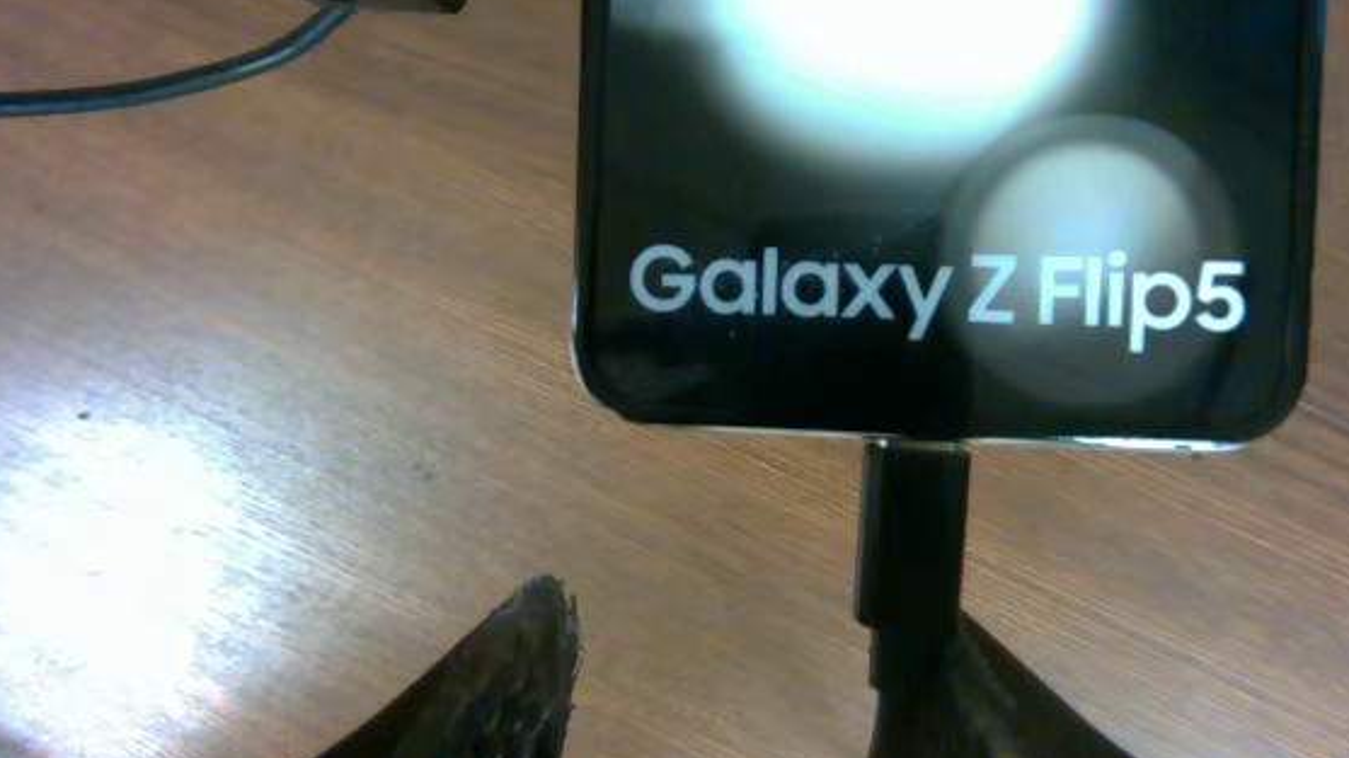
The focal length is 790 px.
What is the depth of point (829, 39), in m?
0.078
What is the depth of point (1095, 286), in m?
0.076
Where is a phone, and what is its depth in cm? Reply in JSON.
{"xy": [948, 119], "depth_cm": 7.8}
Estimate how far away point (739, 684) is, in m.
0.271
